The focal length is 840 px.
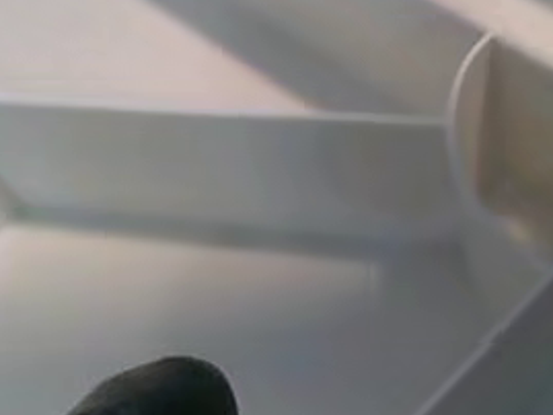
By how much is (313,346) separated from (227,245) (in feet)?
0.105

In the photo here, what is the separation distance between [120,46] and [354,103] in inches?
2.44

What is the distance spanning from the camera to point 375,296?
6.03 inches

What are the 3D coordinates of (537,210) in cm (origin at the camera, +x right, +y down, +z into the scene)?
(5.1, 0.0, 16.0)

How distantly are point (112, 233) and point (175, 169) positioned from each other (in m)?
0.021

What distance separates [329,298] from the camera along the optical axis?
0.156 metres

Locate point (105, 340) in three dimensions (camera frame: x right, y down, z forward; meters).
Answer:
(-0.033, 0.026, 0.165)

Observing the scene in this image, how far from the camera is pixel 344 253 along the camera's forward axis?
16.2cm

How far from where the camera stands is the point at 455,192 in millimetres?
156

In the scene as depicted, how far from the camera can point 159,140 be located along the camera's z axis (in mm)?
170

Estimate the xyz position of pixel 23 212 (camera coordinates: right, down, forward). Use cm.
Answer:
(-5.4, 0.2, 18.9)

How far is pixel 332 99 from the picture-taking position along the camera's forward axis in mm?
189

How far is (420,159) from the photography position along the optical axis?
0.156 metres

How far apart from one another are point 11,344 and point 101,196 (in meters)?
0.035

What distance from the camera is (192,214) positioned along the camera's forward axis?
0.578ft

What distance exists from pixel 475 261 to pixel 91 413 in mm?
91

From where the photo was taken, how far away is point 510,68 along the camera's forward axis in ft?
0.542
